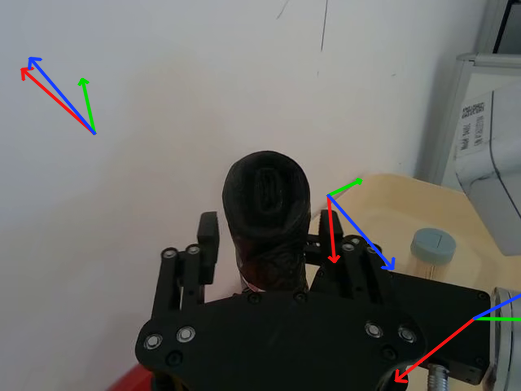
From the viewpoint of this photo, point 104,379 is 28cm away.
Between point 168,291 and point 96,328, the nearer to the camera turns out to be point 168,291.
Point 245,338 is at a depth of 9cm.
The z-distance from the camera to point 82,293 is 25cm.
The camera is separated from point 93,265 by 25cm.
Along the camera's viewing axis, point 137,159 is 25cm out.
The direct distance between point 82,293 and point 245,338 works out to 20cm.
